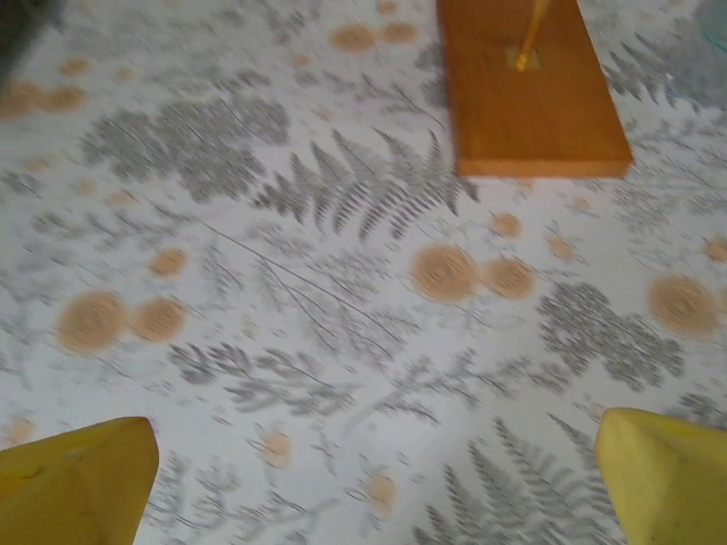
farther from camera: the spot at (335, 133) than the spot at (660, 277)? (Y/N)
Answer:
Y
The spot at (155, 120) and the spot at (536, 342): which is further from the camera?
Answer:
spot at (155, 120)
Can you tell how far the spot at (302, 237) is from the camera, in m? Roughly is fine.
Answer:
0.29
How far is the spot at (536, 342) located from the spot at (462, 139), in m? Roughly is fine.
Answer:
0.15
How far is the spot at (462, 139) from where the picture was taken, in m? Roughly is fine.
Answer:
0.31
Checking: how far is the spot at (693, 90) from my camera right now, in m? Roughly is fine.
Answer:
0.35
